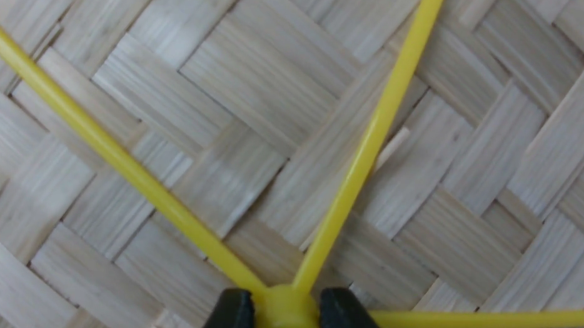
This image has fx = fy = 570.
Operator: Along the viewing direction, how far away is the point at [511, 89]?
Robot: 4.5 inches
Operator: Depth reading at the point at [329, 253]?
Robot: 4.4 inches
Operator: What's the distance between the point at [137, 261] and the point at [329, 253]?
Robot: 1.5 inches
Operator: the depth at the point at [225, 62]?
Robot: 4.2 inches
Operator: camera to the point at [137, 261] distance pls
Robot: 4.3 inches
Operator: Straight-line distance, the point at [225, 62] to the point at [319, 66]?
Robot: 0.7 inches
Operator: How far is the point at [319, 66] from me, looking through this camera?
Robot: 4.3 inches
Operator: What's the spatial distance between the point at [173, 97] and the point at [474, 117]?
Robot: 2.3 inches
